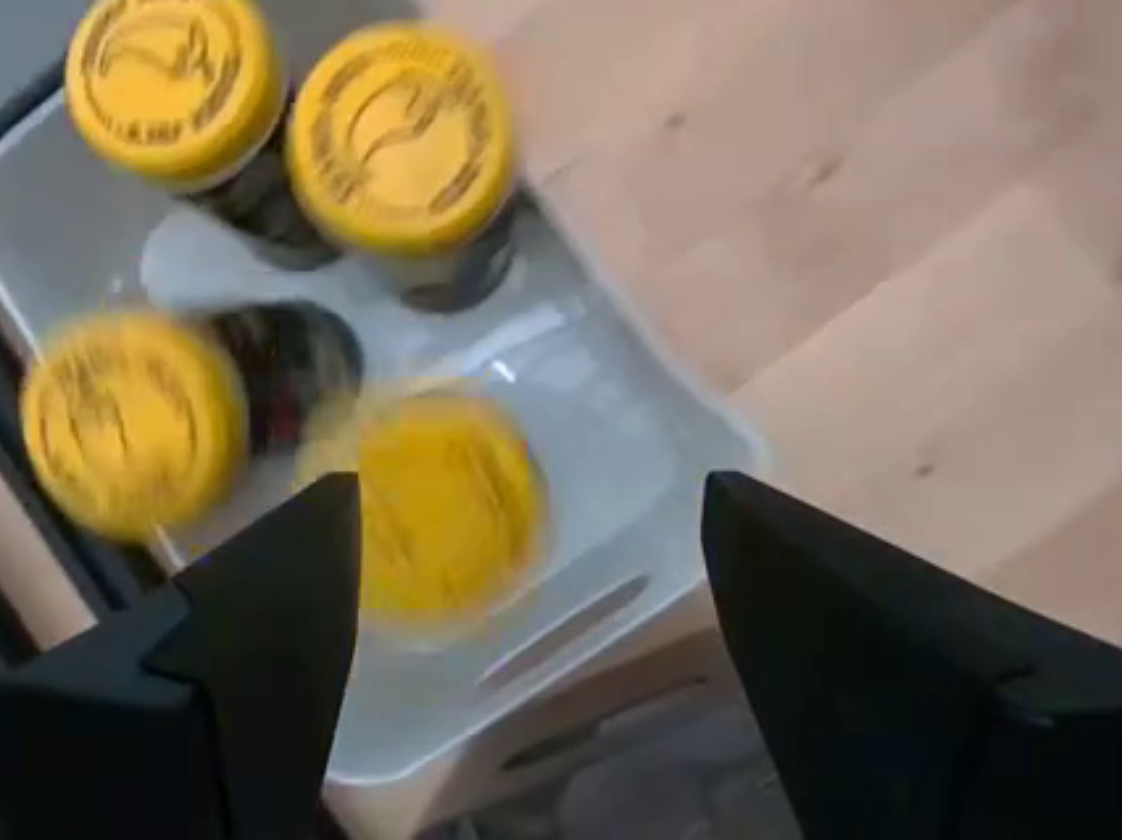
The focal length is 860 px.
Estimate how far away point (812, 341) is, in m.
0.28
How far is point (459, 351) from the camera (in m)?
0.29
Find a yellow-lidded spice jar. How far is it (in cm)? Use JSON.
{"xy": [164, 393], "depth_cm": 17.8}
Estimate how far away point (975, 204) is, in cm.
27.2
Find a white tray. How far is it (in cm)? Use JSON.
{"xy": [82, 238], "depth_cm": 27.1}
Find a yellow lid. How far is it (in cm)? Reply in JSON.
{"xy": [399, 143], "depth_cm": 17.9}
